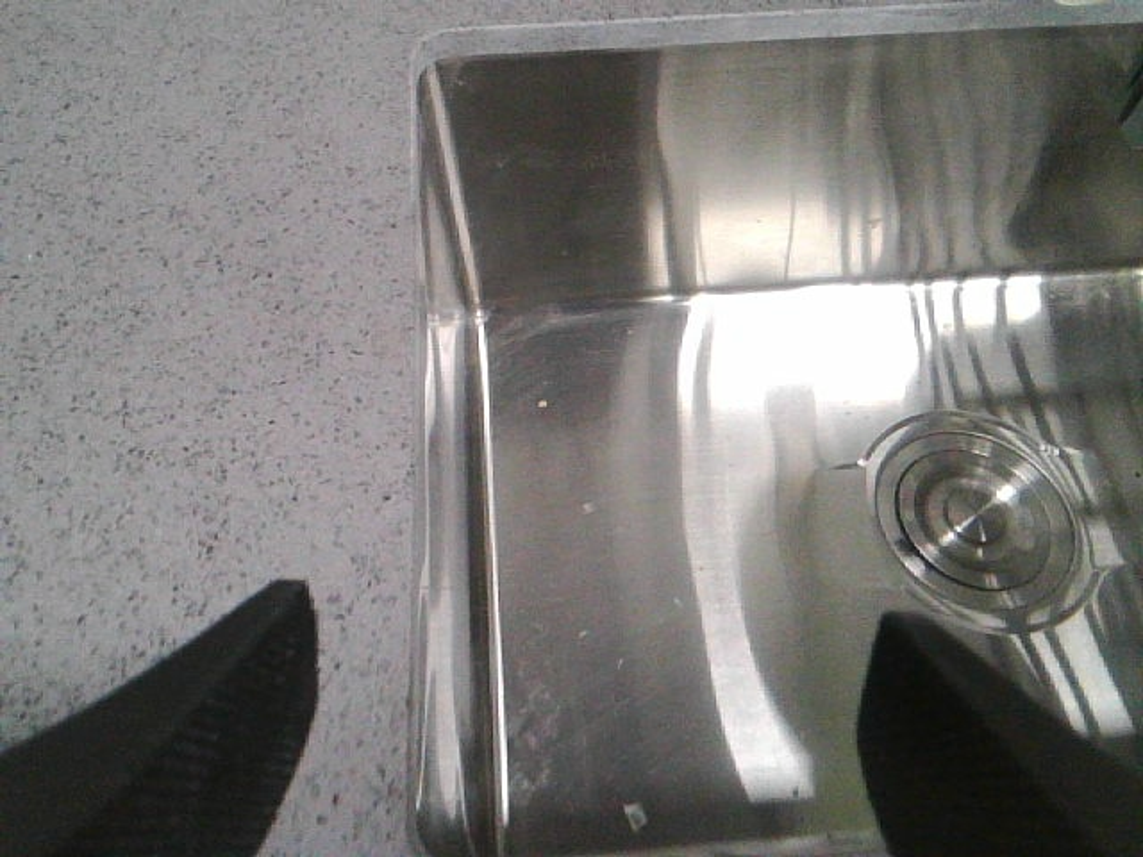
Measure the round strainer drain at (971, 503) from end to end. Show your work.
True size ≈ 12.7 cm
Edges: (941, 413), (1012, 626)
Size in pixels = √((1012 − 941)² + (626 − 413)²) = 225 px
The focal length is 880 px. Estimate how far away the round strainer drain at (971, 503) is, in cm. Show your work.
Depth = focal length × true size ÷ size in pixels = 880 × 12.7 ÷ 225 = 49.7 cm
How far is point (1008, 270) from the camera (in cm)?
57.4
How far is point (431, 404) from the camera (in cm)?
30.8
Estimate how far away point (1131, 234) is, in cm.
55.6
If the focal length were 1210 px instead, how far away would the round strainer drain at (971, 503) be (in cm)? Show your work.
Depth = focal length × true size ÷ size in pixels = 1210 × 12.7 ÷ 225 = 68.3 cm
